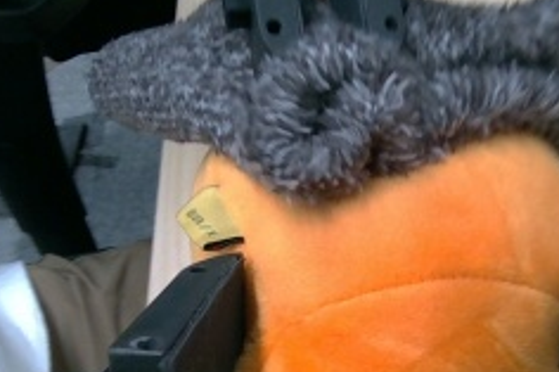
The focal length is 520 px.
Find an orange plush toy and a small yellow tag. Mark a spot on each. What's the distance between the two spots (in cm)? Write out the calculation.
Orange plush toy: pixel (384, 183), depth: about 10.6 cm
Small yellow tag: pixel (202, 216), depth: about 11.2 cm
Difference across the image: about 4.0 cm
Depth difference = 11.2 - 10.6 = 0.6 cm
Total distance = sqrt(difference across the image^2 + depth difference^2) = sqrt(4.0^2 + 0.6^2) = 4.0 cm
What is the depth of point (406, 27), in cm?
10.9
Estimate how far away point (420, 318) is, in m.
0.101
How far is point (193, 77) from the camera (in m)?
0.119
